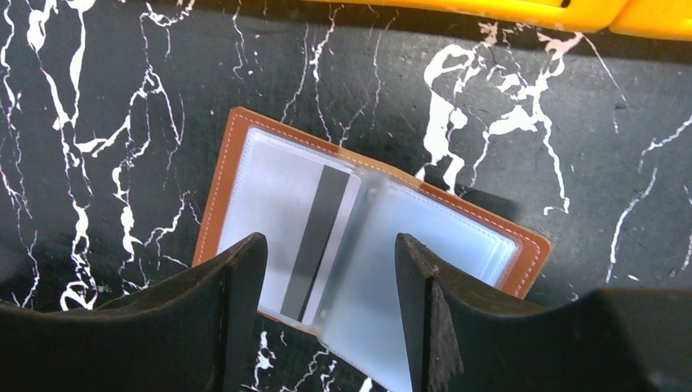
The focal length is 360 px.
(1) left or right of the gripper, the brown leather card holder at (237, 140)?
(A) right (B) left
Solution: B
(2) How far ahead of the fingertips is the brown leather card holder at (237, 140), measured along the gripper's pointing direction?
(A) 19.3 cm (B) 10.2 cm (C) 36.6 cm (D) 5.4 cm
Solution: D
